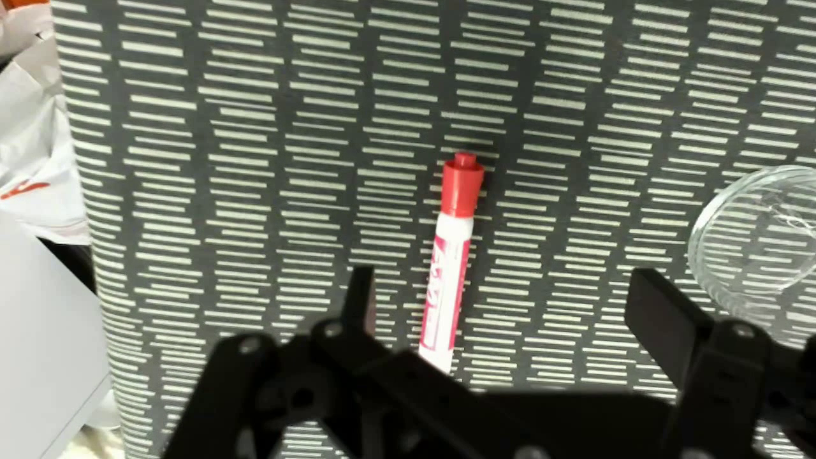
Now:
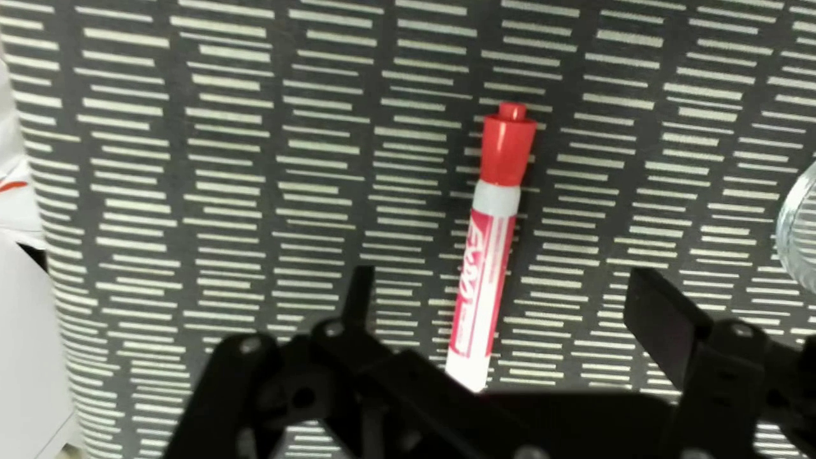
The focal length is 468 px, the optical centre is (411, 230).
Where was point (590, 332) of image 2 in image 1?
[537, 331]
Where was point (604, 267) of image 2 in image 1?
[547, 279]
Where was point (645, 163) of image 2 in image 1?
[576, 197]
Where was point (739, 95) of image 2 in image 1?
[649, 146]
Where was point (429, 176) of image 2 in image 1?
[402, 206]
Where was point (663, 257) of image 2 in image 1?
[595, 271]
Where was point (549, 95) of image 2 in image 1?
[496, 145]
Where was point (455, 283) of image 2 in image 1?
[424, 291]
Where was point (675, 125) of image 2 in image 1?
[599, 168]
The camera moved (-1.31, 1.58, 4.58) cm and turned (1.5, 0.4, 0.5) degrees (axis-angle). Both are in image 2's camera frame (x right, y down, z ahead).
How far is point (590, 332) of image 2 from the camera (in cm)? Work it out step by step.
Match in image 1: (537, 331)
Lens distortion: small
Corrected for the turn = (537, 331) rotated by (-1.5, -0.4, -0.5) degrees = (535, 343)
Parallax in x = 535 - 590 = -55 px
Pixels from centre = 535 - 411 = 124 px
Depth = (focal length × move right - pixels from centre × move ahead) / parallax = (468 × (-1.31) - 124 × 4.58) / (-55) = (-613.08 - 567.92) / (-55) = -1181 / (-55) = 21.5 cm
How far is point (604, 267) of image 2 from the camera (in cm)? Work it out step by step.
Match in image 1: (547, 279)
Lens distortion: small
Corrected for the turn = (547, 279) rotated by (-1.5, -0.4, -0.5) degrees = (544, 290)
Parallax in x = 544 - 604 = -60 px
Pixels from centre = 544 - 411 = 133 px
Depth = (focal length × move right - pixels from centre × move ahead) / parallax = (468 × (-1.31) - 133 × 4.58) / (-60) = (-613.08 - 609.14) / (-60) = -1222.22 / (-60) = 20.4 cm
